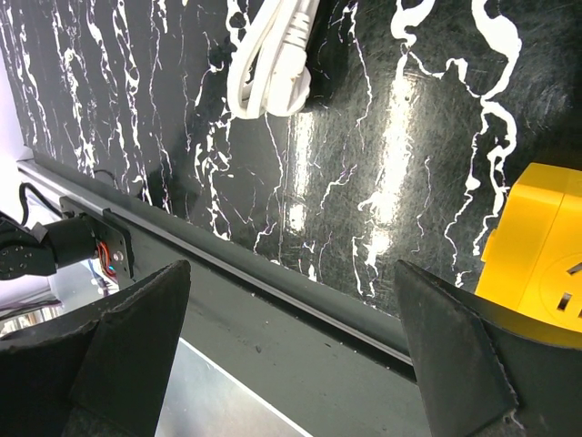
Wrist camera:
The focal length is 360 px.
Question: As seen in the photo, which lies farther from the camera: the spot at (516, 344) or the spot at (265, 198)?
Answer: the spot at (265, 198)

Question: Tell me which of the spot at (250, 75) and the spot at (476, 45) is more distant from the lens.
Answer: the spot at (250, 75)

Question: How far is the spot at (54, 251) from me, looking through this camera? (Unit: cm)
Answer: 45.3 cm

